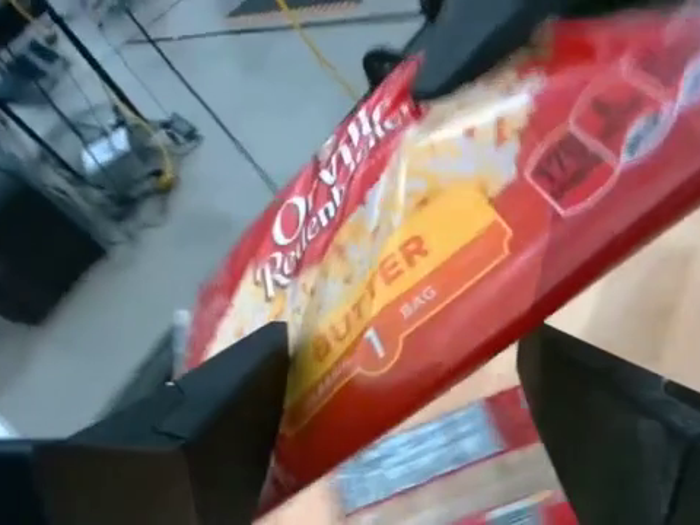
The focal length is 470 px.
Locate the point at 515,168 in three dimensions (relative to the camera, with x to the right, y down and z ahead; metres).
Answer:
(0.030, -0.017, 0.086)

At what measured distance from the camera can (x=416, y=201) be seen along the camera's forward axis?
0.316ft

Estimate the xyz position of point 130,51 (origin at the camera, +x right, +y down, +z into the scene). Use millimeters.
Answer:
(-1541, -1481, 3349)

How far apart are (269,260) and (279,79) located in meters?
2.981

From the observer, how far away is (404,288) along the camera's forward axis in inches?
3.50

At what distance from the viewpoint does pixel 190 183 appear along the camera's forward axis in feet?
8.105

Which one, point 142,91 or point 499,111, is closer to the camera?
point 499,111

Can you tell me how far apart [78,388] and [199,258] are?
2.201 ft

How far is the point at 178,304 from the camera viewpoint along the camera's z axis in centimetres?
188.6

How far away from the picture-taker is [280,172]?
2.194 m

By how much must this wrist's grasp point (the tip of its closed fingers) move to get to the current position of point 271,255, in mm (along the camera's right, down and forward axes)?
(-35, -22, 30)

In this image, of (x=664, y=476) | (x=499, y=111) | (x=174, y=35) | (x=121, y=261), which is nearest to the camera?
(x=664, y=476)

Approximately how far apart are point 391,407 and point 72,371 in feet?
7.069

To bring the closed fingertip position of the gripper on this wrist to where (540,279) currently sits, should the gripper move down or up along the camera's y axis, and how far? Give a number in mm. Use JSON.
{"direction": "up", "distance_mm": 17}

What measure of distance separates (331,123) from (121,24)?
203.9 cm

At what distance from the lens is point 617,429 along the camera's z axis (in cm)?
7.0

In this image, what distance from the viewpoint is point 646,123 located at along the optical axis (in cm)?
7.4

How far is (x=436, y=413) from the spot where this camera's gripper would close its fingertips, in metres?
0.235

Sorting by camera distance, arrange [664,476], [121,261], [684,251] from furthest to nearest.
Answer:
[121,261]
[684,251]
[664,476]

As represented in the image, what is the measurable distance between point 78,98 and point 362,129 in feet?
9.545

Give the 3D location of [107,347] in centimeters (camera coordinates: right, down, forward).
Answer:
(-96.6, 34.0, 189.2)

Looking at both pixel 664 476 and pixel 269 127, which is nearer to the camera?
pixel 664 476

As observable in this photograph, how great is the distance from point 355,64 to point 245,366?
277.8 cm

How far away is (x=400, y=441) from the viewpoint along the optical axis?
0.311 metres

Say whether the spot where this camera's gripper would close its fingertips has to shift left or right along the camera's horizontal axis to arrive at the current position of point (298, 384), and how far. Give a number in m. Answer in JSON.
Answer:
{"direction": "left", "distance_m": 0.024}

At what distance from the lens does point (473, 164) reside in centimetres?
9.2

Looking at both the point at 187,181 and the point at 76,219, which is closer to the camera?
the point at 76,219
